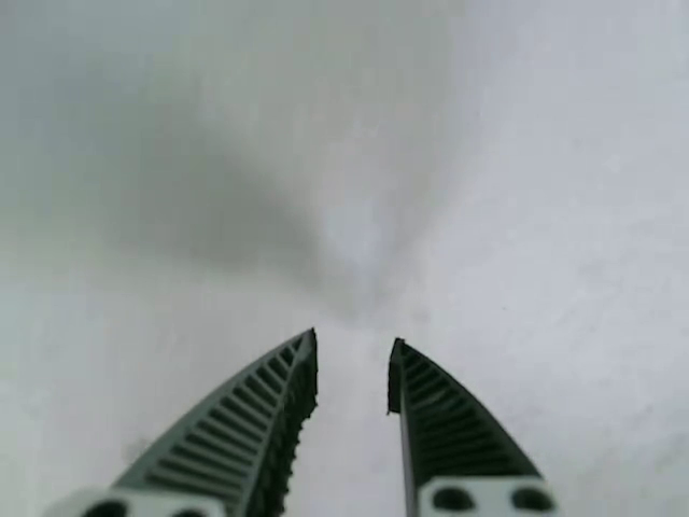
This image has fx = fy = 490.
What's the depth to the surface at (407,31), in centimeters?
It's about 11.7 cm away.
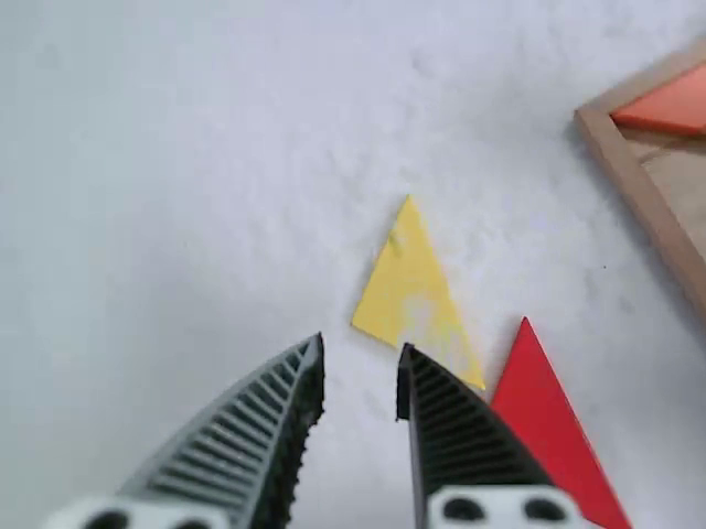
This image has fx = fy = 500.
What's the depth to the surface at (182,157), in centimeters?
It's about 26.2 cm away.
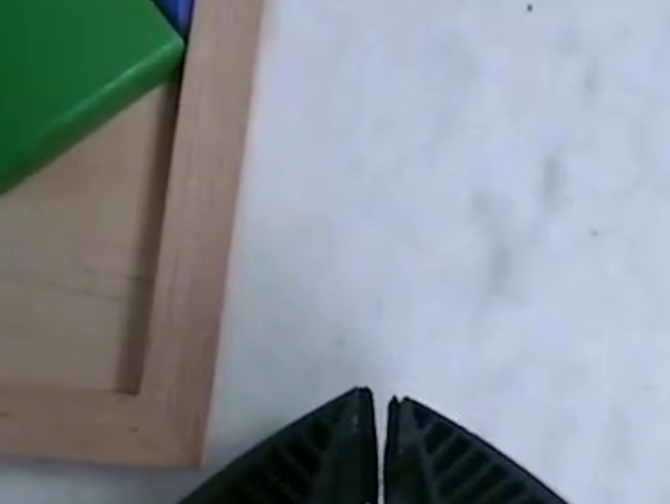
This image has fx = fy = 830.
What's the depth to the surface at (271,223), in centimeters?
It's about 13.4 cm away.
